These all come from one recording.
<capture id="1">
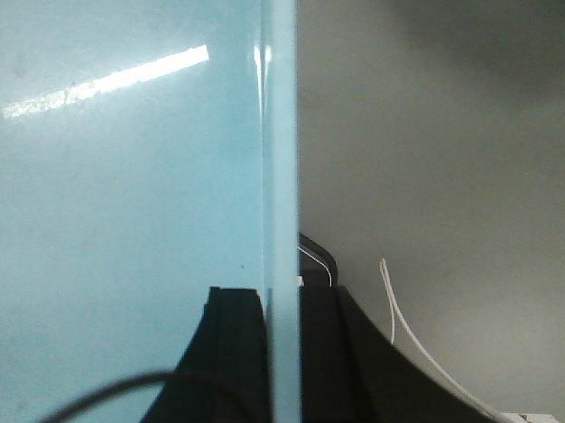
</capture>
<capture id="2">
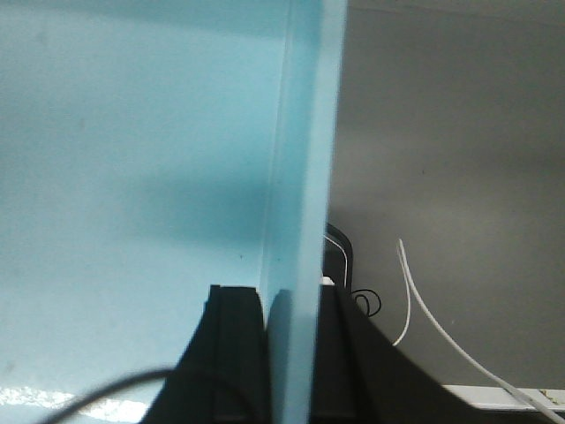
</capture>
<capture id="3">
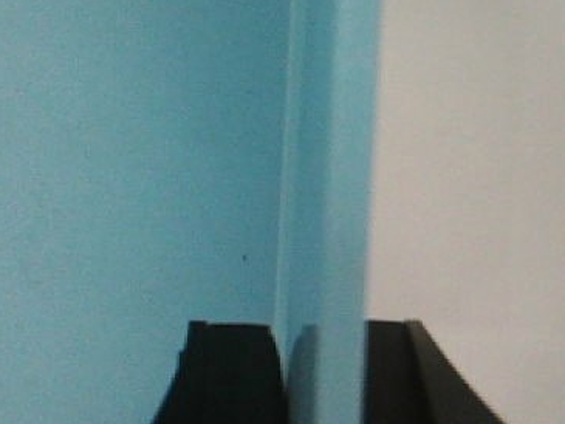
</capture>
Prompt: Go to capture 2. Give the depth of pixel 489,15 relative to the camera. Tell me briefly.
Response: 1.194 m or so.

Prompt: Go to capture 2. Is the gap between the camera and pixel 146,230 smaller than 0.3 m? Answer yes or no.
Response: Yes

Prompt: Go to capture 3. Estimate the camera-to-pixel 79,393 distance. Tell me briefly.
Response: Estimated at 0.203 m.

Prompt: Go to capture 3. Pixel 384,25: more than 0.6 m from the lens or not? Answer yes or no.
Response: No

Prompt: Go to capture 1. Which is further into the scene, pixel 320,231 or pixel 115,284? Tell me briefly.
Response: Pixel 320,231, by depth.

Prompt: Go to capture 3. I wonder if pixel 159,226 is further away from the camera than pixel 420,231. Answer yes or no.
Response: No

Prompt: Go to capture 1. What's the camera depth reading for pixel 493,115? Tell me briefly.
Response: Somewhere near 1.003 m.

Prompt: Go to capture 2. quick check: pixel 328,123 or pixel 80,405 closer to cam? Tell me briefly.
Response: Should be pixel 328,123.

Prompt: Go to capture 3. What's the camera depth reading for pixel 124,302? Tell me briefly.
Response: Estimated at 0.199 m.

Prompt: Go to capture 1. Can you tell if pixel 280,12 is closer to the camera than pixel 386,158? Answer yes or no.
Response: Yes

